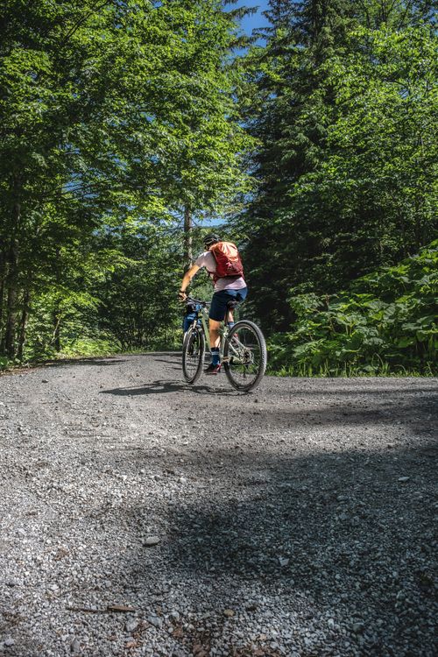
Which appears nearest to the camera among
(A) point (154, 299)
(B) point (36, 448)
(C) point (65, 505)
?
(C) point (65, 505)

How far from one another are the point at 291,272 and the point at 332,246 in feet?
5.74

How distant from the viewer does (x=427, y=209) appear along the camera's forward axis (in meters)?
9.49

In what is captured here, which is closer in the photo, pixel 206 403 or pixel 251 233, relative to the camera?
pixel 206 403

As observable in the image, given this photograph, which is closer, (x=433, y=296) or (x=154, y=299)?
(x=433, y=296)

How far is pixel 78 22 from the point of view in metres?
9.83

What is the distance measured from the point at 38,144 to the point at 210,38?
8.58 m

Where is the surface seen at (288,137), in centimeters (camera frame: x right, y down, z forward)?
(262, -716, 1534)

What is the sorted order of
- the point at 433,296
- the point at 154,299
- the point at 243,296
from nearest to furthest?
1. the point at 243,296
2. the point at 433,296
3. the point at 154,299

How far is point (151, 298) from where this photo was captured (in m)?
20.8

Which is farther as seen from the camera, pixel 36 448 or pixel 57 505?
pixel 36 448

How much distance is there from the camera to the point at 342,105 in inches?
464

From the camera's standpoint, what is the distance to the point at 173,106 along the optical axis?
31.7 ft

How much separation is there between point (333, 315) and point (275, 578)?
655 cm

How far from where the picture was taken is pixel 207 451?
2967 millimetres

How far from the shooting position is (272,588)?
1475 mm

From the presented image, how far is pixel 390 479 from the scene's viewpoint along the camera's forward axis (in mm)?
2275

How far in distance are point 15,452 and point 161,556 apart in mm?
1828

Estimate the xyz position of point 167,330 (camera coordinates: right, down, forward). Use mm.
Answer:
(-2748, 117, 21875)

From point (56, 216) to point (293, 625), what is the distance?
11472 mm

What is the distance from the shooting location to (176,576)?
1.58 metres

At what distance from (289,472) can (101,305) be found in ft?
63.6

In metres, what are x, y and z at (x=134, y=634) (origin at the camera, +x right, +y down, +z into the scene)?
(-0.27, 0.99, 1.32)
